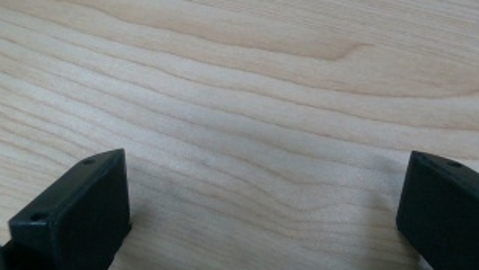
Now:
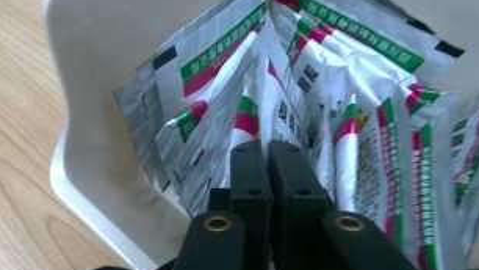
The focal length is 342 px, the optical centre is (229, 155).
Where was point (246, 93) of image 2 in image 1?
out of view
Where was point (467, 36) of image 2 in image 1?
out of view
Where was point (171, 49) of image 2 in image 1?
out of view
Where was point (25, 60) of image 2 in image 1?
out of view
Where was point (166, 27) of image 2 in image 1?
out of view
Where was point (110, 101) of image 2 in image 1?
out of view
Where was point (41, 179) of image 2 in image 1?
out of view
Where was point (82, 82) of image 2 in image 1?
out of view
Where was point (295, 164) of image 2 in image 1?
on the gripper
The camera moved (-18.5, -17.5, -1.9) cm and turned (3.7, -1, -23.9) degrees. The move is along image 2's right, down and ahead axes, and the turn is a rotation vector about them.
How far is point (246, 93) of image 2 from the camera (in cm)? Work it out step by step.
In image 1: out of view, so can't triangulate
Estimated depth ≈ 12.0 cm
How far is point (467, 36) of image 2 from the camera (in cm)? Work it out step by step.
In image 1: out of view, so can't triangulate
Estimated depth ≈ 13.9 cm
